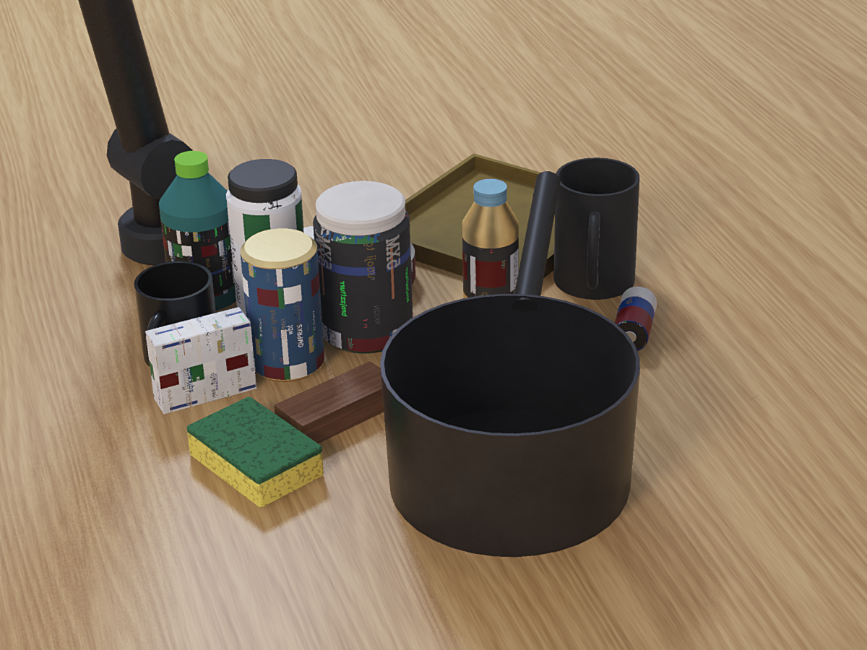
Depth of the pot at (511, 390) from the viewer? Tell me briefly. Depth: 1.46m.
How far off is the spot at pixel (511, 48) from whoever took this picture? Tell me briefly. That's 2.14m.
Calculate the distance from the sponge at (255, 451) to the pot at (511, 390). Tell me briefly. They're about 0.23m apart.
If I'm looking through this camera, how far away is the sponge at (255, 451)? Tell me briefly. 1.38m.
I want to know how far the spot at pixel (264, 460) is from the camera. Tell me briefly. Roughly 1.37m.
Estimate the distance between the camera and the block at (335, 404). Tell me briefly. It's 1.45m away.
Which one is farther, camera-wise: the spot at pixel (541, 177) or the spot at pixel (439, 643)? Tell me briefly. The farther one is the spot at pixel (541, 177).
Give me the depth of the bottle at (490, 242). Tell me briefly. Maybe 1.56m.
